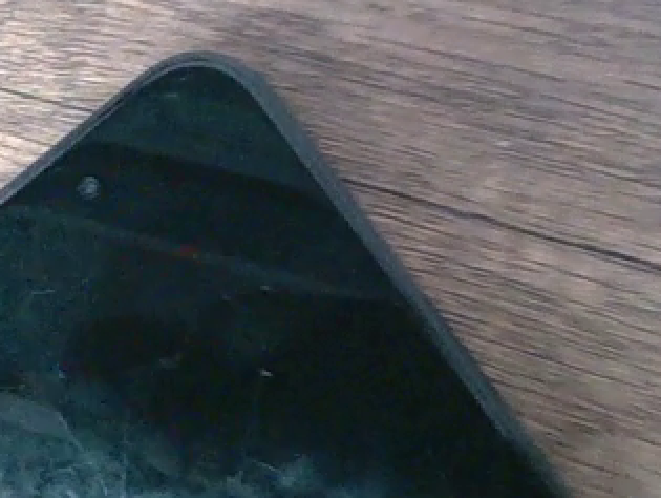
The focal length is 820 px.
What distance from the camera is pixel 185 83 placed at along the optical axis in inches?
4.33

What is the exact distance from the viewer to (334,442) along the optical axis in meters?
0.11

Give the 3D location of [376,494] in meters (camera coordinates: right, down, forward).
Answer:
(0.006, 0.031, 0.108)

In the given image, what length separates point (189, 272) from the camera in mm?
111

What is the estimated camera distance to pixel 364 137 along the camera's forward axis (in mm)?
116

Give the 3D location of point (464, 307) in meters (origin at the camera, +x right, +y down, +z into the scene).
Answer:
(0.019, 0.008, 0.116)

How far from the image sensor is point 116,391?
0.11 m

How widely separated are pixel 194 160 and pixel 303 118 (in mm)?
18

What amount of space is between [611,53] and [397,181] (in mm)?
34

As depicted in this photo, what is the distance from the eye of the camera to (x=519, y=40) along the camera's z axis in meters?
0.11

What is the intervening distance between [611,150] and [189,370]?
64 millimetres

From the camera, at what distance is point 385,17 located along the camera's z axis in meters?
0.12

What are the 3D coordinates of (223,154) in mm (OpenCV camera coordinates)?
(-15, -13, 110)

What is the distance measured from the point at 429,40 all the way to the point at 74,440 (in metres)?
0.07

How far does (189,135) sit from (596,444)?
0.07m

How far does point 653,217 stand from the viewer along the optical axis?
0.11 m

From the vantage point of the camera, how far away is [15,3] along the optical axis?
0.406 feet

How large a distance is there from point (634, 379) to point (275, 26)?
0.07 meters
